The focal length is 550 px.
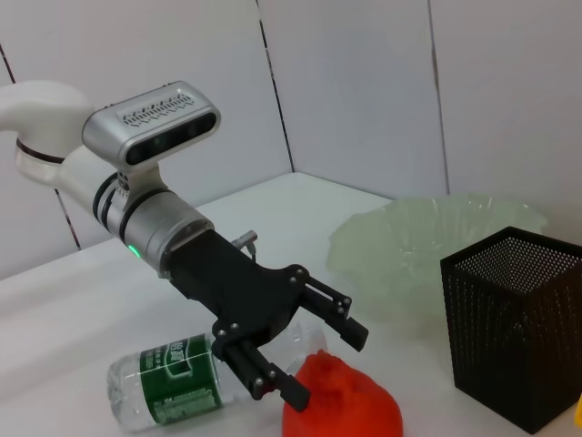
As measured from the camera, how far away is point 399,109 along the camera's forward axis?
0.727m

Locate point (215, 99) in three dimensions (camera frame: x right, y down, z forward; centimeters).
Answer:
(-13.9, -20.7, 94.8)

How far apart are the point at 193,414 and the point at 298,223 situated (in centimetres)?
39.8

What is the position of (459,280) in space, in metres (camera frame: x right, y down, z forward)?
(0.110, 0.041, 0.373)

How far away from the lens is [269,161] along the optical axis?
102.6 cm

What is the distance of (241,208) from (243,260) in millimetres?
535

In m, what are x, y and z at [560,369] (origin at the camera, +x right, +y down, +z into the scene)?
(0.173, 0.098, 0.366)

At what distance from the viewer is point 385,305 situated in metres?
0.550

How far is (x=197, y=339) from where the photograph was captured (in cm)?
45.4

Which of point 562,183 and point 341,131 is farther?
point 341,131

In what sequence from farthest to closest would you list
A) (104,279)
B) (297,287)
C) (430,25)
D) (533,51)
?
(104,279)
(430,25)
(533,51)
(297,287)

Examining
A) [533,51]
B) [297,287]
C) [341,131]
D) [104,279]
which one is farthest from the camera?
[341,131]

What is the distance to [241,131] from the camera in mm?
985

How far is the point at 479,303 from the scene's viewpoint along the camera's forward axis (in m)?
0.364

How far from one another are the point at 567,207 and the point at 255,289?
36.2cm

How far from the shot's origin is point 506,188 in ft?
2.037

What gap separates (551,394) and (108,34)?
0.769m

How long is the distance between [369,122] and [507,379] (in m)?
0.491

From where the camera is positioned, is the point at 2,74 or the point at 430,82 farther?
the point at 2,74

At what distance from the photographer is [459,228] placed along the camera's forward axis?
621 millimetres

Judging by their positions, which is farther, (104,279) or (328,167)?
(328,167)

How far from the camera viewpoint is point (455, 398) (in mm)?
416

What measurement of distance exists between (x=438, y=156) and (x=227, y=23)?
446mm
